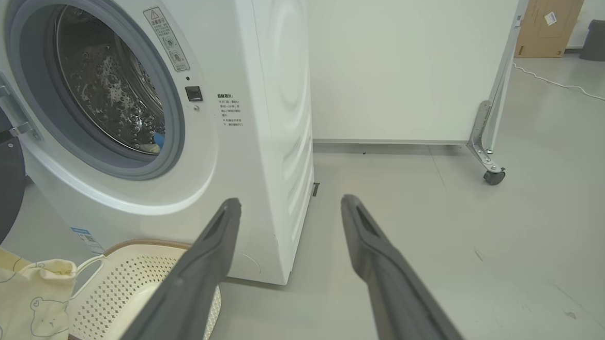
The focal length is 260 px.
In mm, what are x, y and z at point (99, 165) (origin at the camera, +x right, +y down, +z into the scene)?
(-418, -10, 503)

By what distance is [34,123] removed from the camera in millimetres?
465

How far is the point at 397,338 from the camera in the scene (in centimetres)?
6.4

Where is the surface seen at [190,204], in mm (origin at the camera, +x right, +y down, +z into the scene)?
(-217, 68, 488)

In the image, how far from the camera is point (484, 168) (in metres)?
0.979

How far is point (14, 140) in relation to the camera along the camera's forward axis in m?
0.450

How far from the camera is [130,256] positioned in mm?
593

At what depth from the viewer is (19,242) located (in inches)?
31.85

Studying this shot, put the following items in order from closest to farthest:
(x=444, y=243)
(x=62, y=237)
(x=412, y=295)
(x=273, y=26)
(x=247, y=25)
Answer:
(x=412, y=295), (x=247, y=25), (x=273, y=26), (x=444, y=243), (x=62, y=237)

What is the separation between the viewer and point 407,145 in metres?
1.160

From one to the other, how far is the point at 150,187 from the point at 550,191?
1178 mm

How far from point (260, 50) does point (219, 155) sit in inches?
6.66

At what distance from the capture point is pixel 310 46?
897mm

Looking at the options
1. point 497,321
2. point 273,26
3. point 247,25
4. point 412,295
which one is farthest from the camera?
point 497,321

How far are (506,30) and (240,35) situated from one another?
0.925m

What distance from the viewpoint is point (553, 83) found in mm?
1732

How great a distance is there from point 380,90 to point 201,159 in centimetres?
74.2

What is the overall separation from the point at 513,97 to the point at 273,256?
1804 millimetres

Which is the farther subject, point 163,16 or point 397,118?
point 397,118

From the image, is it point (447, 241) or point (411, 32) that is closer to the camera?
point (447, 241)

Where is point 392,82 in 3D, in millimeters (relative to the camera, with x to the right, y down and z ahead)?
(321, -313, 933)

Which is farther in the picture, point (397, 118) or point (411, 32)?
point (397, 118)

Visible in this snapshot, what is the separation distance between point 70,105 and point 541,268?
3.692 ft
